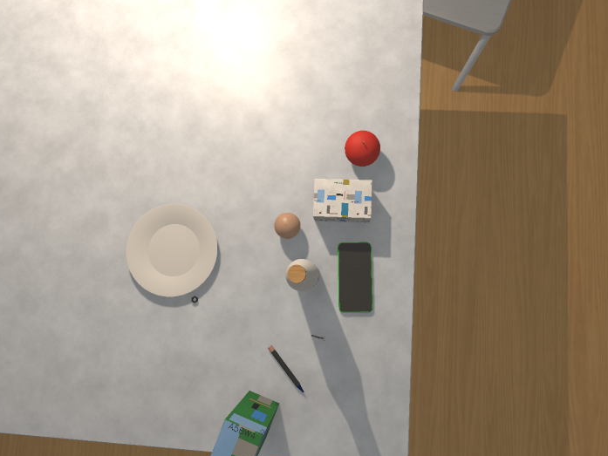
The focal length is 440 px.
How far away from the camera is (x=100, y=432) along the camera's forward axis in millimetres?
940

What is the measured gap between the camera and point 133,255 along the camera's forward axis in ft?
3.19

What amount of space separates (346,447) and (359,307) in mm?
289

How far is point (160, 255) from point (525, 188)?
60.28 inches

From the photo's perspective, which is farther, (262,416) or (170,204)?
(170,204)

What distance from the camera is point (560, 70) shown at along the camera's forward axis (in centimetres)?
187.6

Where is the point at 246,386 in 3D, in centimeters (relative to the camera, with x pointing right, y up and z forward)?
(-12.3, -33.9, 92.8)

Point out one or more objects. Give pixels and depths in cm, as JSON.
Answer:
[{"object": "box", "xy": [243, 434], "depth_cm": 72.2}, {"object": "phone", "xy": [355, 277], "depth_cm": 93.0}, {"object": "plate", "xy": [171, 249], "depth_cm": 97.6}, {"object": "pen", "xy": [285, 368], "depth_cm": 91.6}]

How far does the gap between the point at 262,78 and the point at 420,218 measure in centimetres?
106.3

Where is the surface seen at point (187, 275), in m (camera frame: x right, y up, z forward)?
(-0.255, -0.104, 0.963)

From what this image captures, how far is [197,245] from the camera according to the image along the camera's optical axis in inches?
38.28

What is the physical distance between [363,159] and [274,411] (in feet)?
1.77

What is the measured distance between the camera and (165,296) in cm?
96.7

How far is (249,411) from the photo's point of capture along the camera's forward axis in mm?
803

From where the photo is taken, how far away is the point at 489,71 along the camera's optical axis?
6.236 feet

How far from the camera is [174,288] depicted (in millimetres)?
955

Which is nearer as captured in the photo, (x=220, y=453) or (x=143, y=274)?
(x=220, y=453)

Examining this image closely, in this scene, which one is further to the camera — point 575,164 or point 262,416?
point 575,164
